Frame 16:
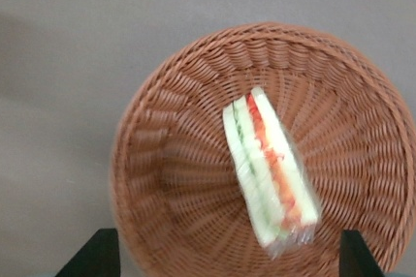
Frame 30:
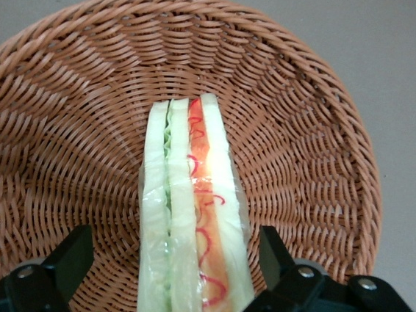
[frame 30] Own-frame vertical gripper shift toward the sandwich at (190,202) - Up.
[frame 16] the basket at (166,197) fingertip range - 25 centimeters.
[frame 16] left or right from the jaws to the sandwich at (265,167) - Right.
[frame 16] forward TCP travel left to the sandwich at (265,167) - 15 centimeters.
